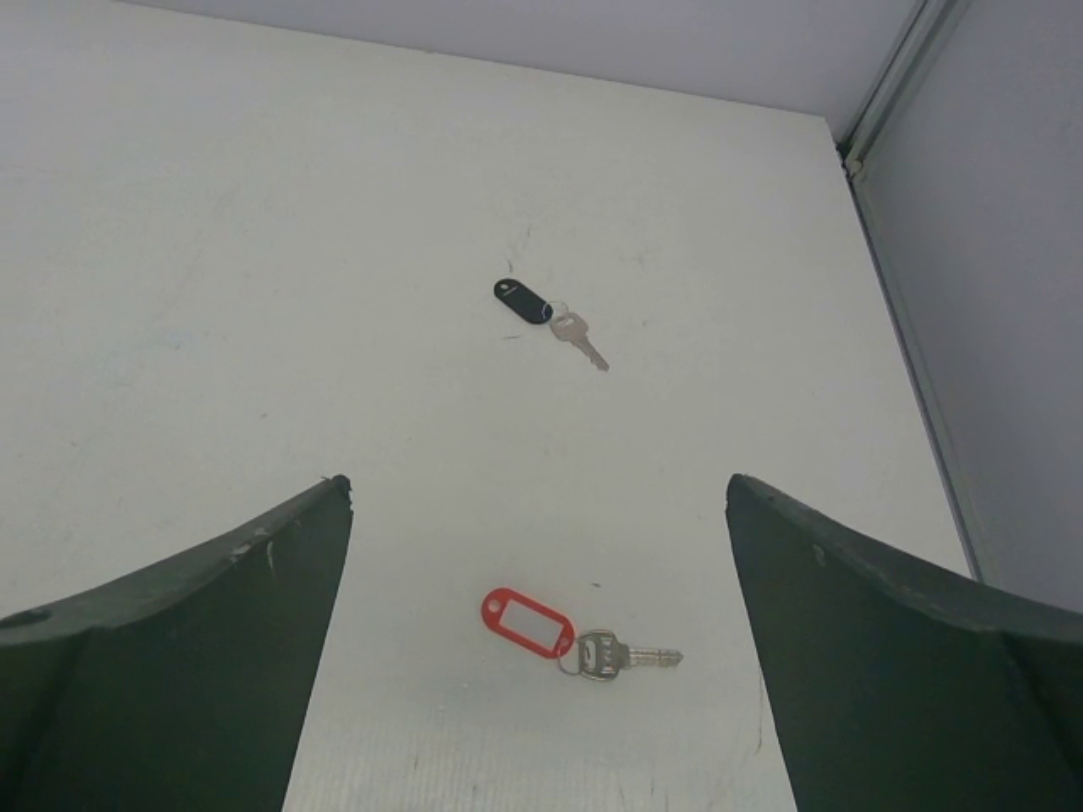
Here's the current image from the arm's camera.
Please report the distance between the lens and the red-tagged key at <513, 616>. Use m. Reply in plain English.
0.327 m, roughly.

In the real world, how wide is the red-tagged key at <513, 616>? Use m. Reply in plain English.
0.021 m or so.

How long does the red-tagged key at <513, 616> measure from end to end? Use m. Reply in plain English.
Somewhere around 0.049 m.

